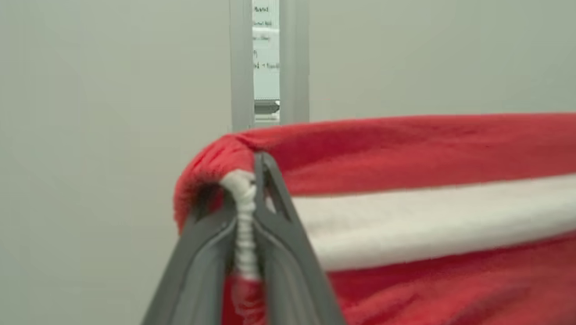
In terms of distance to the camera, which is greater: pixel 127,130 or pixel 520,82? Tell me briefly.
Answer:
That's pixel 520,82.
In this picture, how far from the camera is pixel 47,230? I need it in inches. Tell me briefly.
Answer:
The camera is 15.7 in from pixel 47,230.
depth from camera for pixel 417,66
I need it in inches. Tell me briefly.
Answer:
Somewhere near 22.3 in.
